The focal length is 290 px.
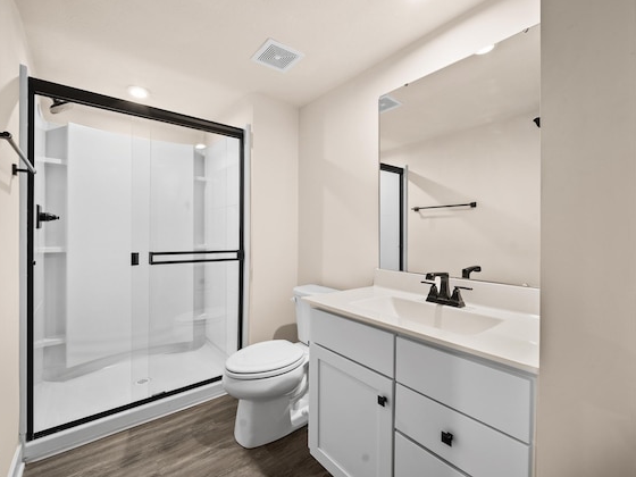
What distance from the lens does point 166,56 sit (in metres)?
1.80

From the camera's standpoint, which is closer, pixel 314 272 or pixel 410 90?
pixel 410 90

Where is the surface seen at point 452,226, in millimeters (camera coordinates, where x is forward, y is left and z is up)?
(1506, -692, 62)

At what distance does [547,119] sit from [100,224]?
264 cm

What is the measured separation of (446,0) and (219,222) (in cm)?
199

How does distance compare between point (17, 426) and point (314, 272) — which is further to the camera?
point (314, 272)

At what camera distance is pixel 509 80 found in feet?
4.29

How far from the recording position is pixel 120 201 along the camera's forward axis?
2.16m

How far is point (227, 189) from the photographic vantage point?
7.82 feet

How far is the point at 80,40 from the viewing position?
64.2 inches

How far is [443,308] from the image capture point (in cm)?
134

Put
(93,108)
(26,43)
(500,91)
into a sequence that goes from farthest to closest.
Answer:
1. (93,108)
2. (26,43)
3. (500,91)

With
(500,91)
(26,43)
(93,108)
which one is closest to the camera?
(500,91)

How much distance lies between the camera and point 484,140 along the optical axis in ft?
4.58

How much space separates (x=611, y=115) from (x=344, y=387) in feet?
3.99

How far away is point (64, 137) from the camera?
1.98m

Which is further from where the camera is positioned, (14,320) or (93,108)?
(93,108)

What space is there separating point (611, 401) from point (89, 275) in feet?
9.36

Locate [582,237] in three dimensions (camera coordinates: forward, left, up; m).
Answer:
(0.54, -0.49, 0.00)

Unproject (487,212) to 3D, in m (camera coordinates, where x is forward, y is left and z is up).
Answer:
(1.37, -0.79, 0.12)

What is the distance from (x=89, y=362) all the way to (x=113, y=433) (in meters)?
0.73

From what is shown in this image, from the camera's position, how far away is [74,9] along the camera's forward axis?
55.6 inches

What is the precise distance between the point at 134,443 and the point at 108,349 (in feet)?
2.92
